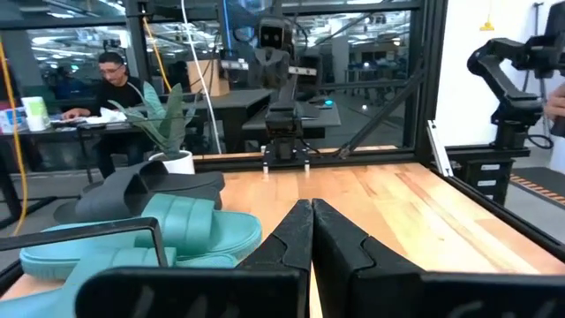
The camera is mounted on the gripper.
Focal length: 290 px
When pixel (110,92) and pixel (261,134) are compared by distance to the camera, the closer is pixel (261,134).
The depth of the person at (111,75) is 2.19 m.
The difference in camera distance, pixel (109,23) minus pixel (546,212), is 0.65 m.
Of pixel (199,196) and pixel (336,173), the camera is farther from pixel (336,173).
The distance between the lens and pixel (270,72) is 0.49 m.
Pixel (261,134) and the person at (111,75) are 1.79 m apart.
